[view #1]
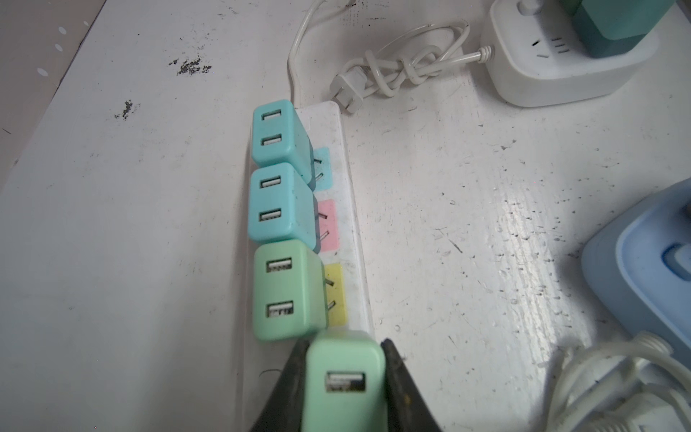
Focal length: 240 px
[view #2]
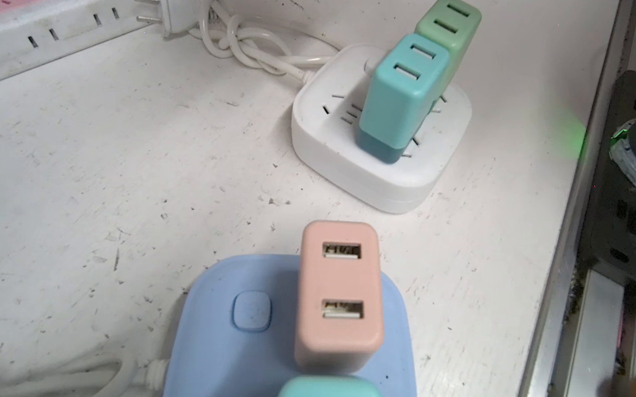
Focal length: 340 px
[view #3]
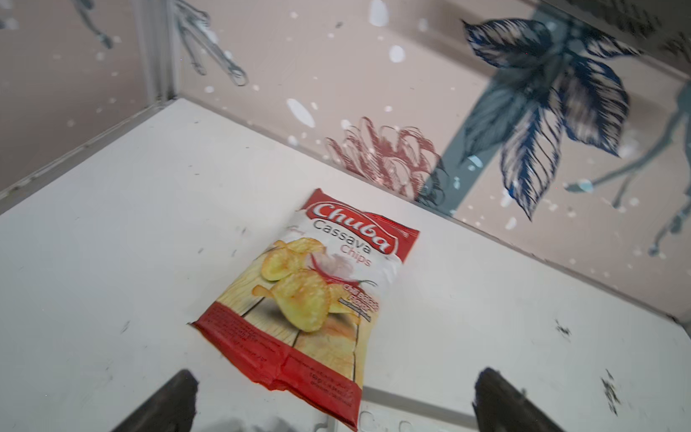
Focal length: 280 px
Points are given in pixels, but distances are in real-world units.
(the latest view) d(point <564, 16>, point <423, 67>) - 19 centimeters
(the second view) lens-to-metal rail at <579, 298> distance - 19 centimeters
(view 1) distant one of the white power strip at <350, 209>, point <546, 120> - Point <546, 120>
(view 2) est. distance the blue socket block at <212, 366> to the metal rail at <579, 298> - 21 centimeters
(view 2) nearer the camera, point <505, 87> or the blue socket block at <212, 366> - The blue socket block at <212, 366>
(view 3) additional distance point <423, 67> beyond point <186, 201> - 8 centimeters
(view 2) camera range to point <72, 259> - 18 centimeters
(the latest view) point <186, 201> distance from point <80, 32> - 26 centimeters
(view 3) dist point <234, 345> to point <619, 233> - 71 centimeters
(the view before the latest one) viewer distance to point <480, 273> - 19 centimeters
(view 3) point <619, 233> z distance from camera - 57 centimeters
